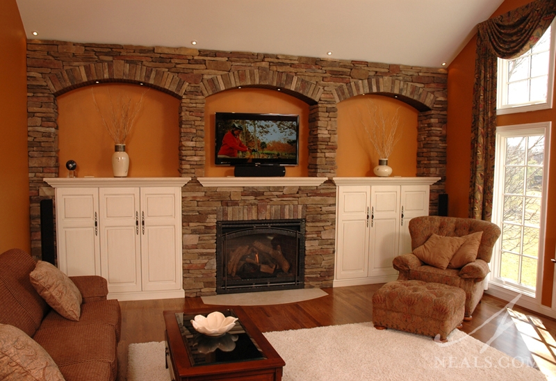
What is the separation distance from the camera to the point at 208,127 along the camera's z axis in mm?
5676

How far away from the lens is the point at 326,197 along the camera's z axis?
5820mm

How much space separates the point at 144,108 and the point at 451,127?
416cm

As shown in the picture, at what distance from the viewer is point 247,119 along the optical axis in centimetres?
567

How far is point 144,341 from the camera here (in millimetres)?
4047

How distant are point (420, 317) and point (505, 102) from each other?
9.89 ft

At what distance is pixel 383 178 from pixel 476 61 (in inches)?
73.6

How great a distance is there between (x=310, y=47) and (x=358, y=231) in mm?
2482

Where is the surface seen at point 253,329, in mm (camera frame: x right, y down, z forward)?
(-176, 993, 3158)

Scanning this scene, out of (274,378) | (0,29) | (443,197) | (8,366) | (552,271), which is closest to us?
(8,366)

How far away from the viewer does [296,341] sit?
4.01 m

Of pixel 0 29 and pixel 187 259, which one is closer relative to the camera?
pixel 0 29

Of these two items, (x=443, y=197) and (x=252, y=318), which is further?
(x=443, y=197)

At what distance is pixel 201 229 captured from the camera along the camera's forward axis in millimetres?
5418

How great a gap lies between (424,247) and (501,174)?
1.44 metres

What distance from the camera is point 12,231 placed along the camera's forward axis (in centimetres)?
433

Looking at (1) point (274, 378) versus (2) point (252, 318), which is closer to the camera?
(1) point (274, 378)

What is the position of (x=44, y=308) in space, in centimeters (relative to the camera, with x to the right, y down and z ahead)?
(-178, 90, 338)

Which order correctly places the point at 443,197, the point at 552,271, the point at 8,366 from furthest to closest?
1. the point at 443,197
2. the point at 552,271
3. the point at 8,366

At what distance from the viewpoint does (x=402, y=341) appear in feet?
13.1

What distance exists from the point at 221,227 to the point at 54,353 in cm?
294

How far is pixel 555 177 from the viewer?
4.73 metres

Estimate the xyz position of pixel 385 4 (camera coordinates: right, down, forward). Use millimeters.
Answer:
(1233, -2135, 5090)
